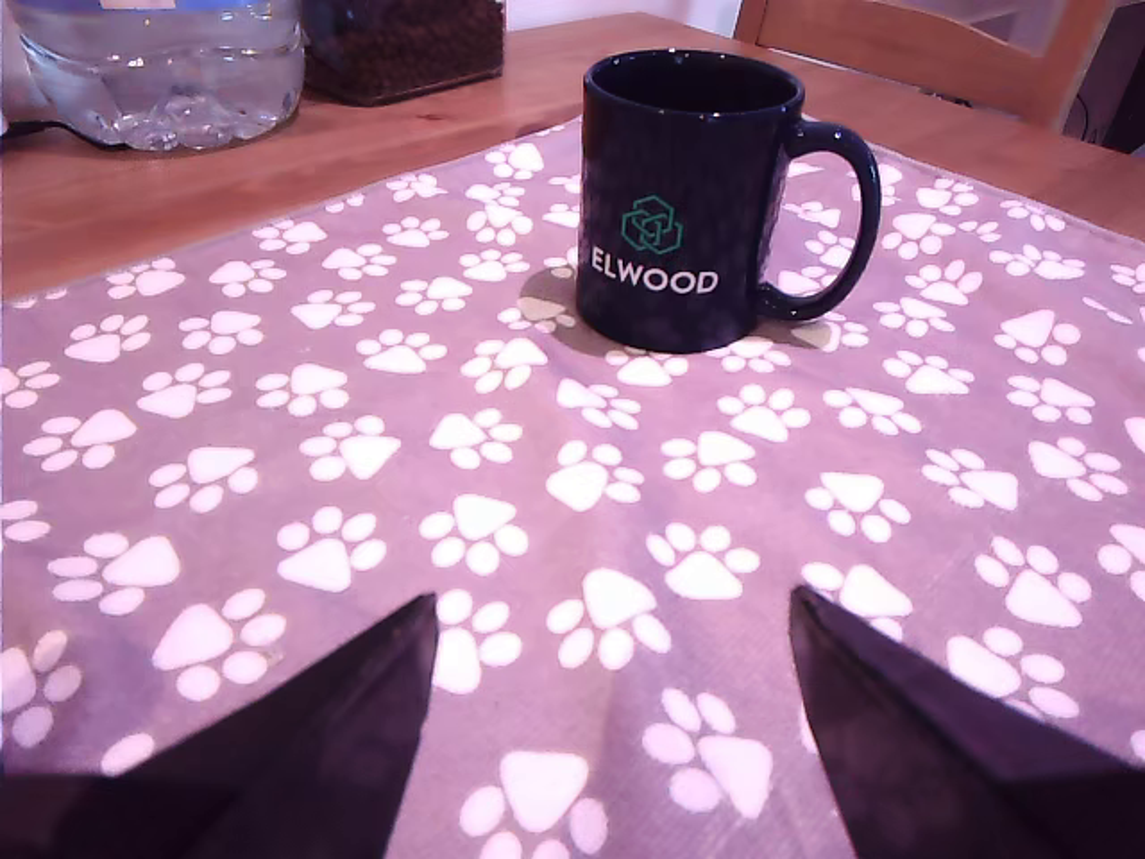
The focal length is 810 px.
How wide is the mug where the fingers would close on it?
~11.1 centimetres

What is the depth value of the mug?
~27.4 centimetres

